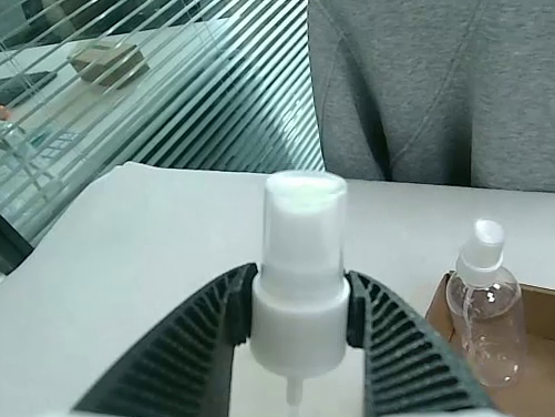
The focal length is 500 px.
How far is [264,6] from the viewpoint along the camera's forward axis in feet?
3.597

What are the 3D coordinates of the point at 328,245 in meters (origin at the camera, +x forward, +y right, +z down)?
(0.117, 0.012, 0.009)

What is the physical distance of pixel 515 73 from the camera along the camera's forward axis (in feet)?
1.235

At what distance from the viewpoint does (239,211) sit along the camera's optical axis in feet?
1.869

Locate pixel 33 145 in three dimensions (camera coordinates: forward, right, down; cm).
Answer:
(76.3, -35.7, -9.2)

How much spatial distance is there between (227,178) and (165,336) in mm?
530

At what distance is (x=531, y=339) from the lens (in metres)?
0.336

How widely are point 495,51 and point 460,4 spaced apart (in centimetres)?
4.5

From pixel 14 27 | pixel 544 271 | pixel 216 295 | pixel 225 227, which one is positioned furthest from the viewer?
pixel 14 27

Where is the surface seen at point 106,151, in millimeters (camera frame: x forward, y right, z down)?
(845, -280, -94)

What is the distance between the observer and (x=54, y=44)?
0.762m

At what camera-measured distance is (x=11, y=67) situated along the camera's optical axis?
722 millimetres

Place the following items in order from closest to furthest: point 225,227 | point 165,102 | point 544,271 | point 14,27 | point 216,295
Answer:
1. point 216,295
2. point 544,271
3. point 225,227
4. point 14,27
5. point 165,102

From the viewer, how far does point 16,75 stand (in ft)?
2.398

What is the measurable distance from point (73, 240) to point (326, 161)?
1.106ft

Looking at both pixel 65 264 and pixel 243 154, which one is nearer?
pixel 65 264

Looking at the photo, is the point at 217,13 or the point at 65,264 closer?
the point at 65,264

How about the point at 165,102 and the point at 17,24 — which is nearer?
the point at 17,24

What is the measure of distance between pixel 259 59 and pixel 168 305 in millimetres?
742

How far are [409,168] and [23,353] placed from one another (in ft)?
1.465

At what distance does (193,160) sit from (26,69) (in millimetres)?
331

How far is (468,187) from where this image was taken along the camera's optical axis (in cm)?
50.7

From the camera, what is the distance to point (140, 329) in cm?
49.3
